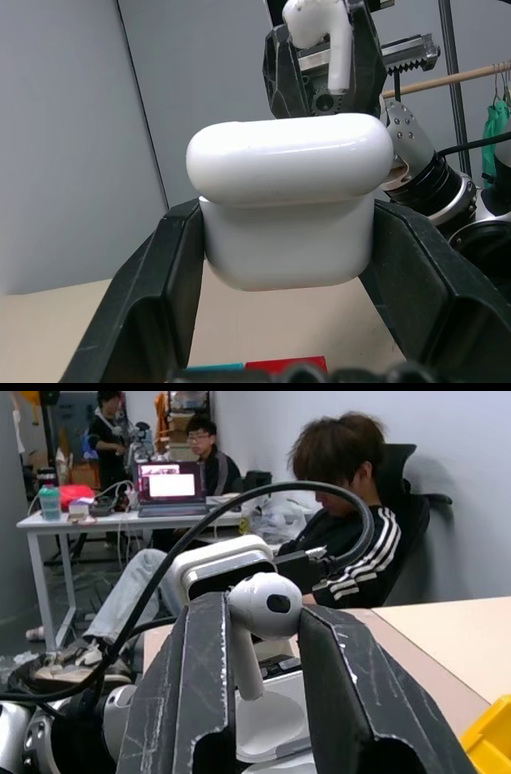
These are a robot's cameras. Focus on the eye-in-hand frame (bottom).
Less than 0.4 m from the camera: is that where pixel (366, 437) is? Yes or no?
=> No
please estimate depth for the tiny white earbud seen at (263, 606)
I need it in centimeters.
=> 10.1 cm
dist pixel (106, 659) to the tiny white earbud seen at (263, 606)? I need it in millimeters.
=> 212 mm
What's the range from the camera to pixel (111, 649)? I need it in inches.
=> 11.4 in
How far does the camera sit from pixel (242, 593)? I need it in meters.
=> 0.104 m
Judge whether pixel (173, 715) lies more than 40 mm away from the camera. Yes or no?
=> Yes
